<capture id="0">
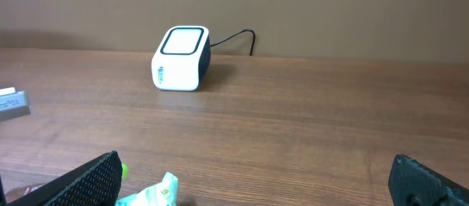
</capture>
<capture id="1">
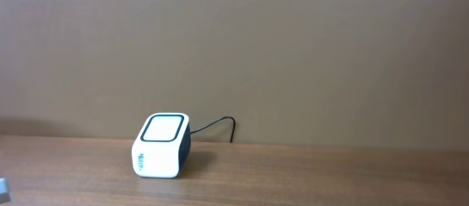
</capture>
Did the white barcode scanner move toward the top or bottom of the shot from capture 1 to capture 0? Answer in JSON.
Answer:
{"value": "top"}
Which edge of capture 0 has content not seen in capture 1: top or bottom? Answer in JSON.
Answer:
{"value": "bottom"}
